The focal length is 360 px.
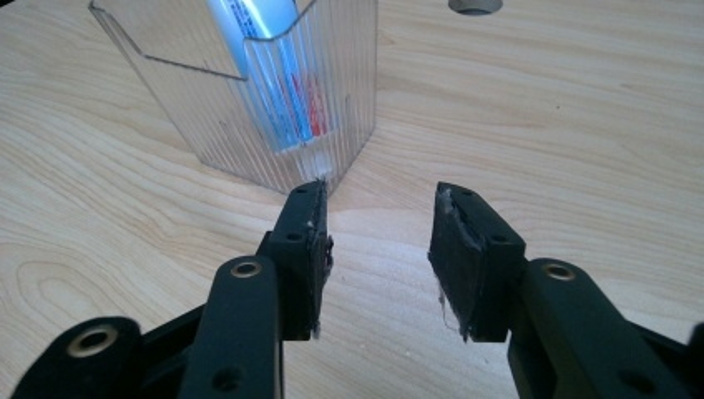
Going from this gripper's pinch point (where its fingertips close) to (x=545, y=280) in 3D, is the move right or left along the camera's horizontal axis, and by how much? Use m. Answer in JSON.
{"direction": "right", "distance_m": 0.027}

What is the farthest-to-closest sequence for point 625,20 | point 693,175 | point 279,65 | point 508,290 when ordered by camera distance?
1. point 625,20
2. point 693,175
3. point 279,65
4. point 508,290

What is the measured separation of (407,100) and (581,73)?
12.8 centimetres

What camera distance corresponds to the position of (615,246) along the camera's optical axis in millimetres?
178

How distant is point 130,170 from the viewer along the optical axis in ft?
0.810

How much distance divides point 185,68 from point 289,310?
0.427 feet

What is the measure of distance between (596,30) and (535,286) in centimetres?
31.9

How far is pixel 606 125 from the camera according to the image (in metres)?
0.227

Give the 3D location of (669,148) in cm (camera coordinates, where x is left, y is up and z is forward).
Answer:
(-18.8, 3.0, 21.1)

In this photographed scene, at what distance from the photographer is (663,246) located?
0.176 meters

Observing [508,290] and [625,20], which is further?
[625,20]

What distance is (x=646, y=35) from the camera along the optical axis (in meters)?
0.280

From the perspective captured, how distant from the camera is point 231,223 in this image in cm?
21.1

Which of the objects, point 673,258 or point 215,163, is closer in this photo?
point 673,258

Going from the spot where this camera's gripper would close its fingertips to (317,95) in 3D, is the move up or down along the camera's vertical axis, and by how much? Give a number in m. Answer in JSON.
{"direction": "up", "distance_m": 0.053}

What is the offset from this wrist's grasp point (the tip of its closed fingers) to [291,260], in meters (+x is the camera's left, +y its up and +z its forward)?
(0.021, -0.006, -0.037)

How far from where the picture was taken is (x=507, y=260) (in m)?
0.073

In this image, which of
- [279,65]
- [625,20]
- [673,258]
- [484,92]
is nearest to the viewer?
[279,65]

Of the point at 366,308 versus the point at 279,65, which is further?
the point at 366,308

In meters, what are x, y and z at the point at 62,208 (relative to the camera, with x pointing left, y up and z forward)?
(0.188, -0.006, 0.233)

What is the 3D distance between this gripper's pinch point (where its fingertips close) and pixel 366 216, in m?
0.092

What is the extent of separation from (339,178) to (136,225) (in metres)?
0.126

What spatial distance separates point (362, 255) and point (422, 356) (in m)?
0.057

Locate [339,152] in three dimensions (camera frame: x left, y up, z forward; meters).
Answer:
(0.007, 0.026, 0.203)

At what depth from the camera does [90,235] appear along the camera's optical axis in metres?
0.217

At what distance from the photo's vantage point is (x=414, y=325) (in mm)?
166

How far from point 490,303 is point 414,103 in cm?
20.4
